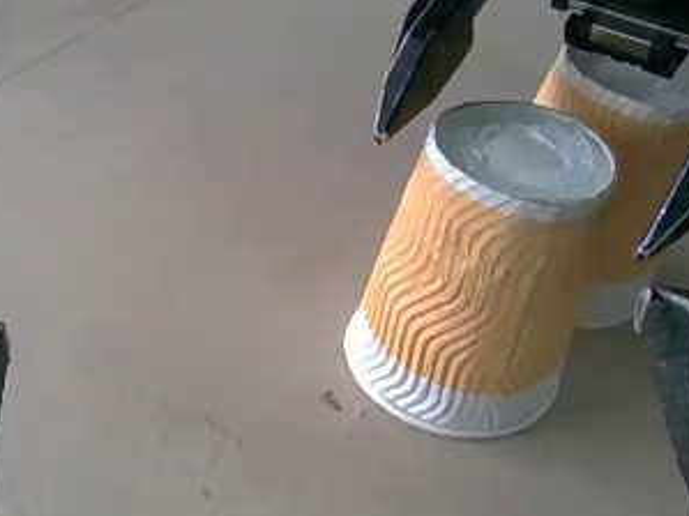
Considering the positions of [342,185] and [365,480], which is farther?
[342,185]

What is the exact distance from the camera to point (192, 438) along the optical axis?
256mm

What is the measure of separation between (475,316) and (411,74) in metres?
0.075

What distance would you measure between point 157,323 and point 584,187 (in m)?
0.137

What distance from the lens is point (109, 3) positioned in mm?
461

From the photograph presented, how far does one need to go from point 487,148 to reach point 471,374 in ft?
0.212

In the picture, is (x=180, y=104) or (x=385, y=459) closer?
(x=385, y=459)

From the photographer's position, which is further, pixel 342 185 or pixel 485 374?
pixel 342 185

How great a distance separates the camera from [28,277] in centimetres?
29.9

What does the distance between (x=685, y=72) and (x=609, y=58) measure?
24 mm

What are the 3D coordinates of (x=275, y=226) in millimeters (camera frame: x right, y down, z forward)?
(-26, -12, 342)

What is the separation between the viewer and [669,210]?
239 mm

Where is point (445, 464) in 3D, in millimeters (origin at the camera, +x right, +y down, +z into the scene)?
(29, 60, 265)

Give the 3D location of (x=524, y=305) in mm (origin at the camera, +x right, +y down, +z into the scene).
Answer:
(49, 13, 256)

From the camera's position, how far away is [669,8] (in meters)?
0.262

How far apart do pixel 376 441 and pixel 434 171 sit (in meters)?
0.081

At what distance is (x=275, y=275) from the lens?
0.320 m

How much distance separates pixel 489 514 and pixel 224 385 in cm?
8.5

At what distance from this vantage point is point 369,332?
280 mm

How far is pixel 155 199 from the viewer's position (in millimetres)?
344

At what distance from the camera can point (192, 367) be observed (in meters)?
0.278
